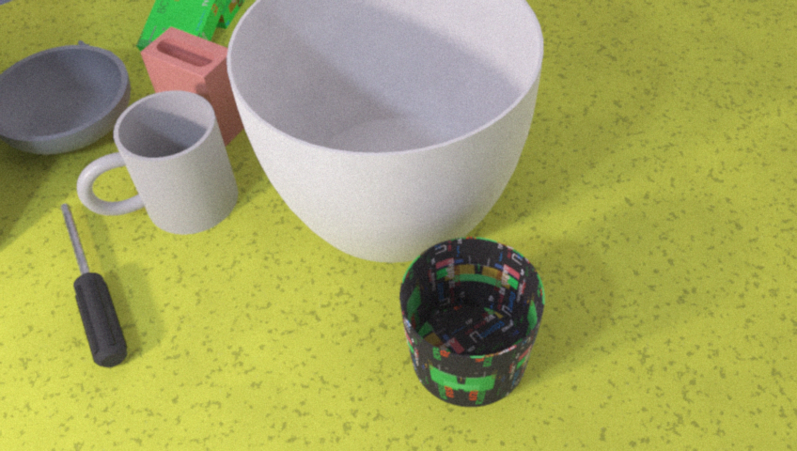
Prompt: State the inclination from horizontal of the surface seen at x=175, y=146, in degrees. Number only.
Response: 90

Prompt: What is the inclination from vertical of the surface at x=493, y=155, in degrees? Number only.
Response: 3

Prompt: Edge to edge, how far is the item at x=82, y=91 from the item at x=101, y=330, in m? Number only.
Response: 0.05

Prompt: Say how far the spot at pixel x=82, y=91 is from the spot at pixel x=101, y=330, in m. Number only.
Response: 0.26

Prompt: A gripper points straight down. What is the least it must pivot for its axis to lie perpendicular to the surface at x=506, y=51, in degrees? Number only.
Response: 84

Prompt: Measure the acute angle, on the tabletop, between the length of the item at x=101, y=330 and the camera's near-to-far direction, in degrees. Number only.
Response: 23

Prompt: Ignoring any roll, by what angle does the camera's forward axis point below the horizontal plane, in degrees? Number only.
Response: 51

